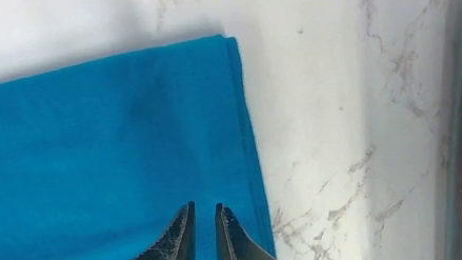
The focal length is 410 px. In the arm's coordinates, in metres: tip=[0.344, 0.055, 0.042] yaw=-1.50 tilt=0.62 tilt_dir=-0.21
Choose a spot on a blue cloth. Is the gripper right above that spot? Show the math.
Blue cloth: pixel (37, 181)
Going straight down, the gripper lands at: (192, 190)
Offset right in the image ≈ -0.060 m
Offset up in the image ≈ 0.009 m
Image right, in the arm's axes = (cos(yaw), sin(yaw)) = (cos(-1.50), sin(-1.50)) = (0.071, -0.997)
Image up, in the arm's axes = (-sin(yaw), cos(yaw)) = (0.997, 0.071)
Move = offset right × image right + offset up × image up = -0.060 × (0.071, -0.997) + 0.009 × (0.997, 0.071) = (0.005, 0.060) m
Goal = tip + move = (0.344, 0.055) + (0.005, 0.060) = (0.349, 0.115) m
Distance to move = √(0.005² + 0.060²) = 0.060 m
Lined up (within 0.02 m)? 0.060 ≥ 0.02, so no
